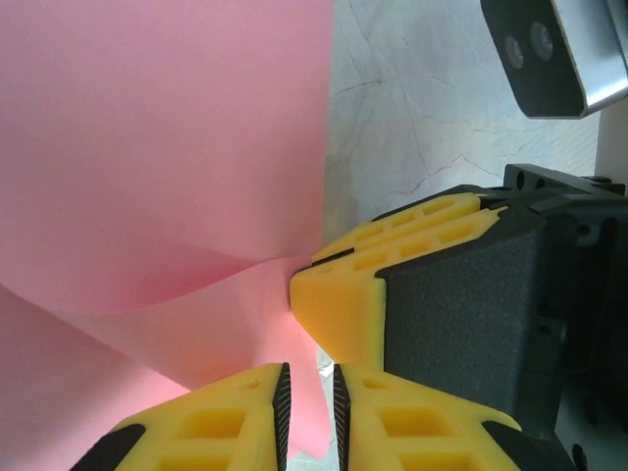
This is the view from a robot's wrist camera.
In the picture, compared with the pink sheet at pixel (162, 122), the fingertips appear lower.
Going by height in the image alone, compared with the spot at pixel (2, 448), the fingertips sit higher.
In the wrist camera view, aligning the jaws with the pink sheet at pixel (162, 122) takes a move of 0.035 metres to the left and 0.057 metres up.
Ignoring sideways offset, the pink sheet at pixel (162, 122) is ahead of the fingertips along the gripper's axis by 0.025 metres.
